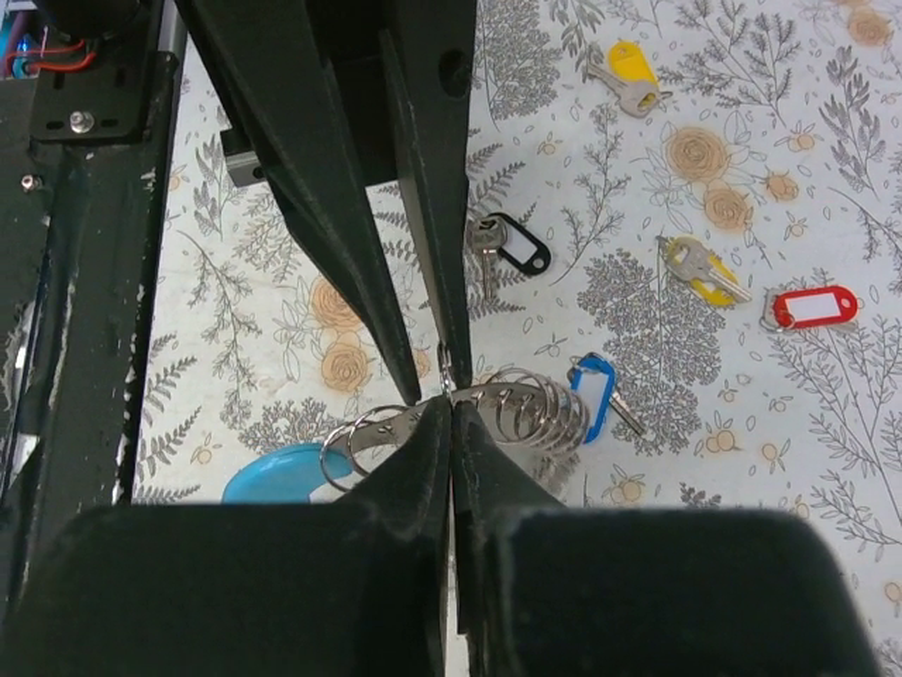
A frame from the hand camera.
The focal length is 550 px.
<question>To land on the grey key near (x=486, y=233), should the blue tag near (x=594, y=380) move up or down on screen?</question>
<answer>up</answer>
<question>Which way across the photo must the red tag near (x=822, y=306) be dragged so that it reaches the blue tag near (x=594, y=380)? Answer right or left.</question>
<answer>left</answer>
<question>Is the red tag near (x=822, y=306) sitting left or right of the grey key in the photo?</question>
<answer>right</answer>
